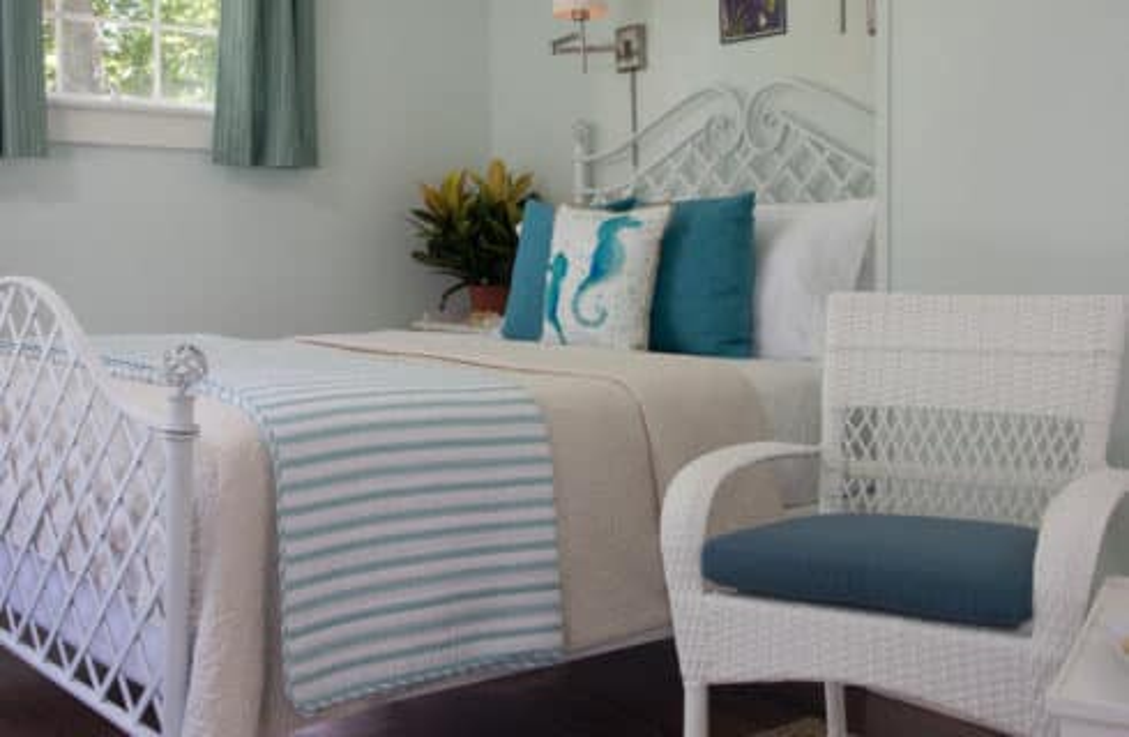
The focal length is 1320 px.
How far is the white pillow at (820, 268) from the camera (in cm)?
303.7
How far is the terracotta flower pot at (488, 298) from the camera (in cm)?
445.7
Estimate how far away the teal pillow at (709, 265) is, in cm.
306.1
